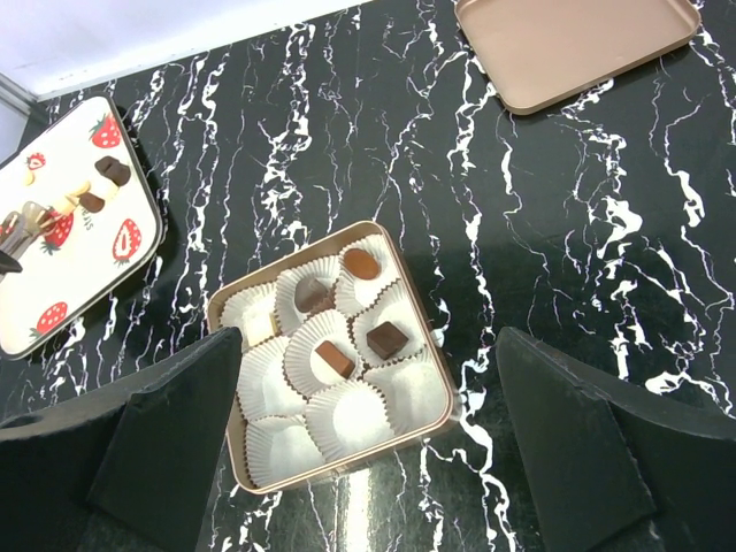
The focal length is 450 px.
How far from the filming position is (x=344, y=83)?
0.539m

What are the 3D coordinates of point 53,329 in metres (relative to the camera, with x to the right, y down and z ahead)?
(-0.384, 0.058, 0.536)

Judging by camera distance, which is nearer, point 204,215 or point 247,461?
point 247,461

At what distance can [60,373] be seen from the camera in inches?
20.71

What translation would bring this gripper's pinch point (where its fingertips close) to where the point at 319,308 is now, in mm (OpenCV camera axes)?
(-48, 7, 272)

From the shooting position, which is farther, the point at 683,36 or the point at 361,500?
the point at 683,36

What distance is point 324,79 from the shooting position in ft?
1.808

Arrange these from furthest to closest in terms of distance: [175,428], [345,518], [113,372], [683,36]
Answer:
1. [113,372]
2. [683,36]
3. [345,518]
4. [175,428]

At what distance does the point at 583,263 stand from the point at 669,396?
118 mm

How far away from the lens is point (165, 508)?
95 mm

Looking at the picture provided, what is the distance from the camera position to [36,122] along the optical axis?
0.737 meters

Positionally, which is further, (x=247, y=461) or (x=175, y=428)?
(x=247, y=461)

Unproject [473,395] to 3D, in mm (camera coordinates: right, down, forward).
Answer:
(83, 94, 371)

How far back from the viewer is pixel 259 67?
59.8 cm

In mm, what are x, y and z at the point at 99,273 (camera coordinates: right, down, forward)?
(-340, -10, 556)

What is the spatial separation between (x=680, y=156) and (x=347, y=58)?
0.379m

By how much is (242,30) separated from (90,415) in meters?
0.681

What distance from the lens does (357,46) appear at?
55.3 cm

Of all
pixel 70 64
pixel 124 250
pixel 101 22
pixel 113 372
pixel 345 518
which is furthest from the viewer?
pixel 70 64

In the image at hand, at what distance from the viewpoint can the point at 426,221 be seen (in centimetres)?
44.0

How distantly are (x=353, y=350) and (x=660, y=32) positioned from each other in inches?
16.43

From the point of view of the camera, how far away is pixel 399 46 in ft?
1.739

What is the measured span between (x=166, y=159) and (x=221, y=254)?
0.190m

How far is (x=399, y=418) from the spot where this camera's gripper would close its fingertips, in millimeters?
237

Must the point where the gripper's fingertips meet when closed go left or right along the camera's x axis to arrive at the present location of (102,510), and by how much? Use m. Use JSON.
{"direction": "left", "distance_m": 0.043}

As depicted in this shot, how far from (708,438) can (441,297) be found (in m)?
0.352

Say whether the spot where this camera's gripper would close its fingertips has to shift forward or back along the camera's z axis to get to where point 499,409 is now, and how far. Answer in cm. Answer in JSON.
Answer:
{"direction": "forward", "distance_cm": 21.1}
